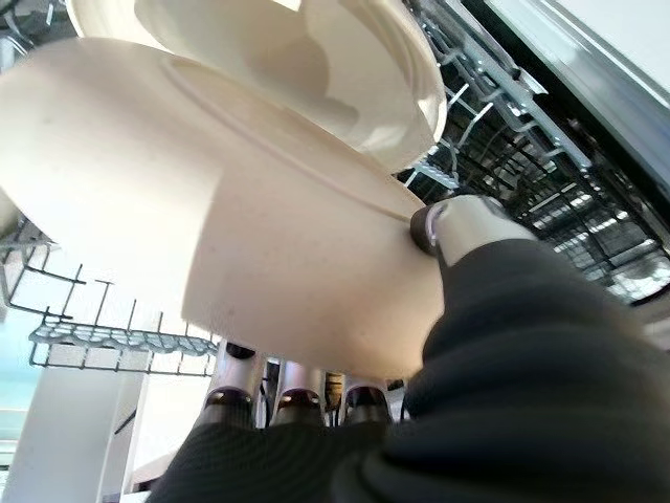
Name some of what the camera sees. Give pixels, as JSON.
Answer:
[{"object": "cream plate", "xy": [208, 209]}]

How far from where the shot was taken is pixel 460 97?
0.30m

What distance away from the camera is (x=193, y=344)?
43.1 cm
